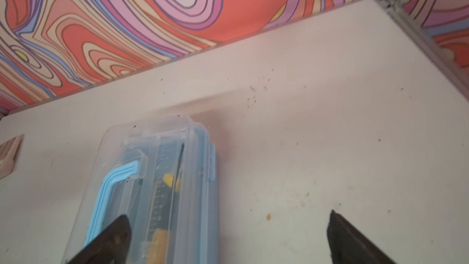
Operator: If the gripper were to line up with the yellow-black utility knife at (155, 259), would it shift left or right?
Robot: Left.
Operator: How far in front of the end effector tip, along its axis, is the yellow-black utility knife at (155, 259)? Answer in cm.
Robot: Approximately 7.3 centimeters.
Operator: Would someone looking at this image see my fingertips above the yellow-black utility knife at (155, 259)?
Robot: Yes.
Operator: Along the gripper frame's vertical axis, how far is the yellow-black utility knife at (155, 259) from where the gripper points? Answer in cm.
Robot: Down: 15.7 centimeters.
